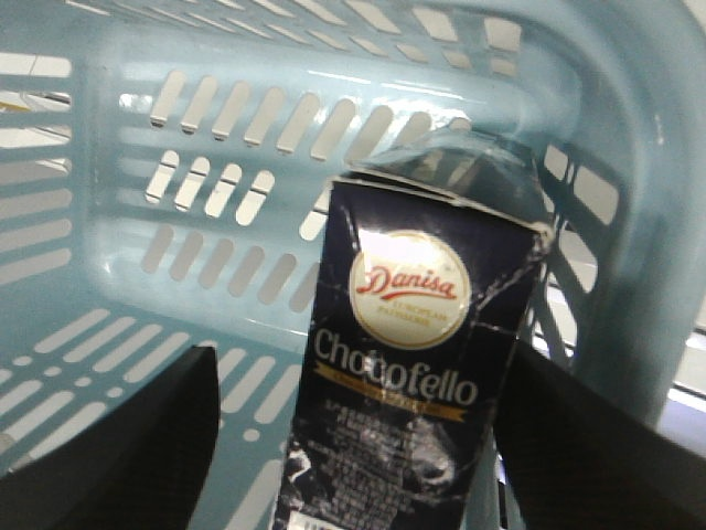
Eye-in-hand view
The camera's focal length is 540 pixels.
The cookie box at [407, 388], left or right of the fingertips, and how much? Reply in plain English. From here, 1.0 centimeters right.
